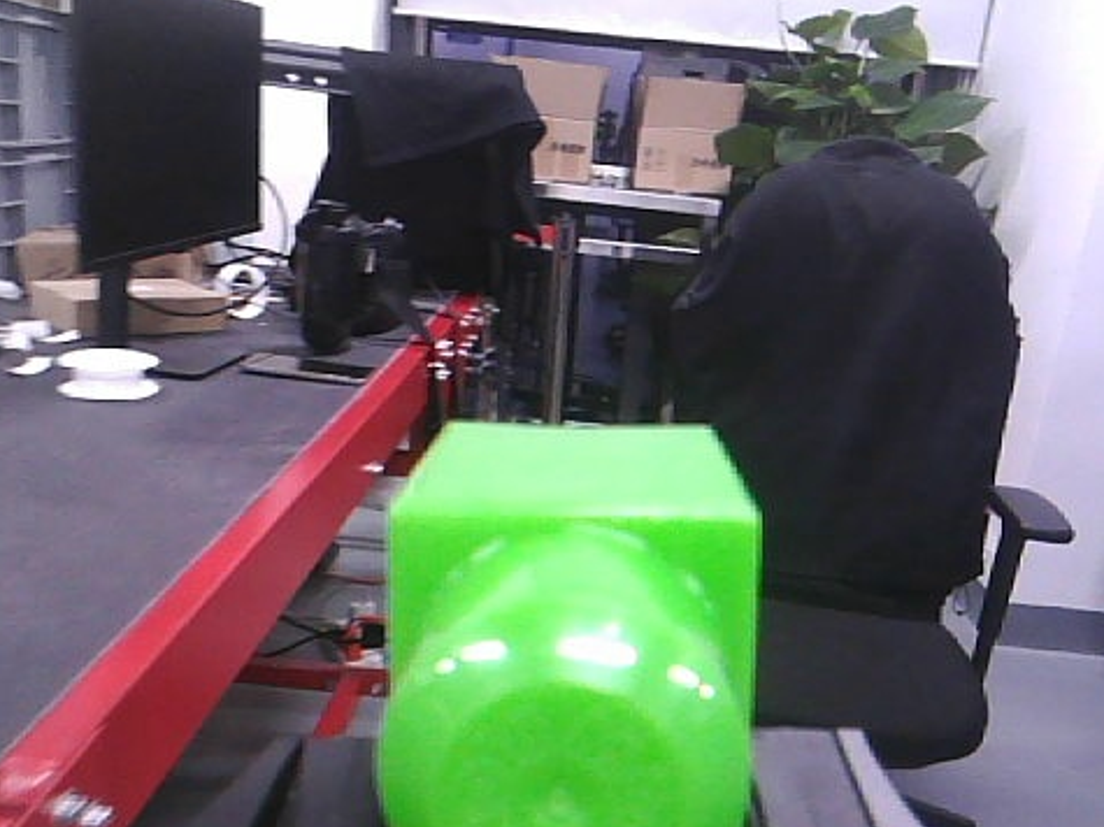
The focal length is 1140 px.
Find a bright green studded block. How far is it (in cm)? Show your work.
Pixel: (577, 567)
Edge pixels: (382, 752), (749, 767)
Span in pixels = sqrt((749 - 382)^2 + (767 - 752)^2) = 367 px
True span: about 2.8 cm
Depth = focal length * true span / span in pixels = 1140 * 2.8 / 367 = 8.7 cm
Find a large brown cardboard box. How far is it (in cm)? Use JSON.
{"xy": [66, 303], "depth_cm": 163.0}
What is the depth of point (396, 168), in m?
2.103
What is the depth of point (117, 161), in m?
1.340
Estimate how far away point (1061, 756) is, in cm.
230.2
